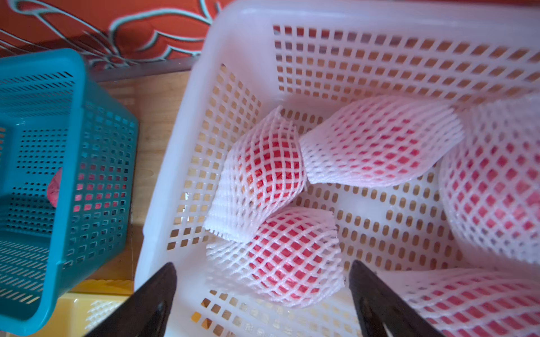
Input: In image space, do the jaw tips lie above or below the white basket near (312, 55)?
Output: Below
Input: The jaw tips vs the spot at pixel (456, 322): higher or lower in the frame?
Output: Higher
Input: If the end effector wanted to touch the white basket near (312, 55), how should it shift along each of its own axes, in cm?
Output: 4.4 to the right; 9.4 up; 14.4 forward
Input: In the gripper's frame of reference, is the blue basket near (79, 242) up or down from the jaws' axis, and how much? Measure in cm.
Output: 7.4 down
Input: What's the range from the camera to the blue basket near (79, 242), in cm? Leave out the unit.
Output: 20.4
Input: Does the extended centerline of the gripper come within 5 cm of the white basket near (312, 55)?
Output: No
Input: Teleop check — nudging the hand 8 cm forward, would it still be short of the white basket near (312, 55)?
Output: Yes
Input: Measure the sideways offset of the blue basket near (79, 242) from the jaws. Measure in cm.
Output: 20.1 to the left
